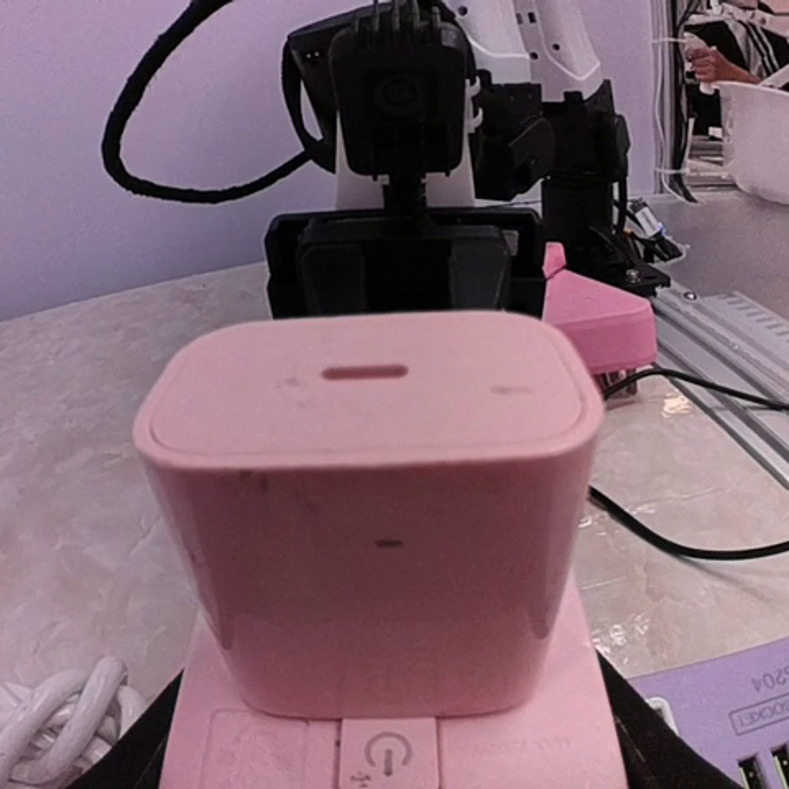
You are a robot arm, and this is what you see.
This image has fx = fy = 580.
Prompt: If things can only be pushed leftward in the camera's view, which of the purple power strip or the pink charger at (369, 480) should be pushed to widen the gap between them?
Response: The pink charger

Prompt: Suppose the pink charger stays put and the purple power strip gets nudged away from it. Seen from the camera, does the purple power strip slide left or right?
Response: Right

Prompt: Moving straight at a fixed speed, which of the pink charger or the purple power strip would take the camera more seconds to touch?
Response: The purple power strip

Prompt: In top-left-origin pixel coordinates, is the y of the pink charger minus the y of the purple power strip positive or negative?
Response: Negative

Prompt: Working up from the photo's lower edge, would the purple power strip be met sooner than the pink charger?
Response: Yes

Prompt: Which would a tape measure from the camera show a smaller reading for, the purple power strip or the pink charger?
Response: The pink charger

